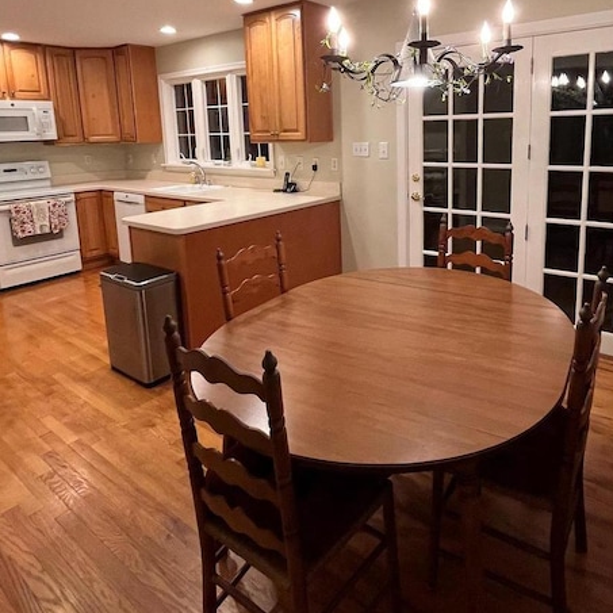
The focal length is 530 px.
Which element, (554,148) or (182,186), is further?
(182,186)

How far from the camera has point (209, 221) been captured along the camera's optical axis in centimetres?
316

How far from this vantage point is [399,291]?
2.21 metres

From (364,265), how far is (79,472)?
2400 millimetres

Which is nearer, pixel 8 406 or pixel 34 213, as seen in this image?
pixel 8 406

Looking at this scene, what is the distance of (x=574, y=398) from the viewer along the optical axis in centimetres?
122

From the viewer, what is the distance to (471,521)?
128cm

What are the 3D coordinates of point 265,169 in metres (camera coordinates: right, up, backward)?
(-0.35, 1.21, -4.59)

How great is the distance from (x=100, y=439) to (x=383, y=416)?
1.86m

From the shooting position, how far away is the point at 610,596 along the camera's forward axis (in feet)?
5.31

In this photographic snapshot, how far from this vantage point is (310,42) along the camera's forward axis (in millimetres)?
3581

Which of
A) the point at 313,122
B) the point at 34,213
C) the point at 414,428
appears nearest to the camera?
the point at 414,428

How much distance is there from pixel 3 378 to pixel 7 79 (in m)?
3.17

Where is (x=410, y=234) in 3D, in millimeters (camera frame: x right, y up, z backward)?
(753, 520, -3708)

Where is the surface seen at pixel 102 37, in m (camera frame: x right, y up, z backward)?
(-1.87, 2.49, -4.84)

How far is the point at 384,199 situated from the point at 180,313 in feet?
5.41

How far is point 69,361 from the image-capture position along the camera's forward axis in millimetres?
3579

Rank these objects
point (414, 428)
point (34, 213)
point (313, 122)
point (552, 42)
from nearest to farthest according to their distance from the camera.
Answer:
point (414, 428)
point (552, 42)
point (313, 122)
point (34, 213)

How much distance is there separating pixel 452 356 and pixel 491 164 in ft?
6.77

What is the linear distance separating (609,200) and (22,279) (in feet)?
16.2

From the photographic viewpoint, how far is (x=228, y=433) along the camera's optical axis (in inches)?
46.5

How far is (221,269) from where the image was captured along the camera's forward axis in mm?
2082

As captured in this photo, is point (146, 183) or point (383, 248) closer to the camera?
point (383, 248)
